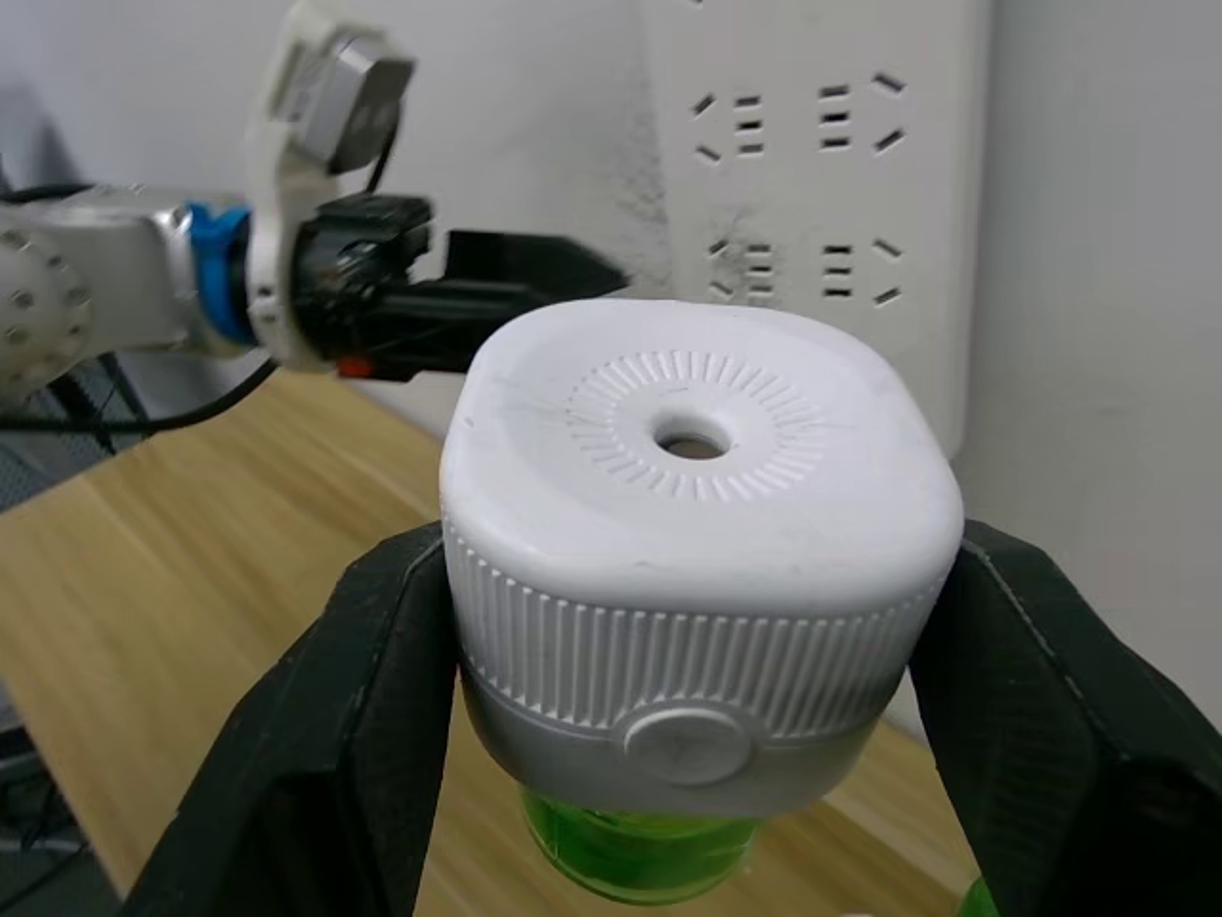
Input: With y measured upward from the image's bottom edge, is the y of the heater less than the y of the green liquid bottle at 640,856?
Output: no
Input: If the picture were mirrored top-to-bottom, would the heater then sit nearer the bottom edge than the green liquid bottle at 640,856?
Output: yes
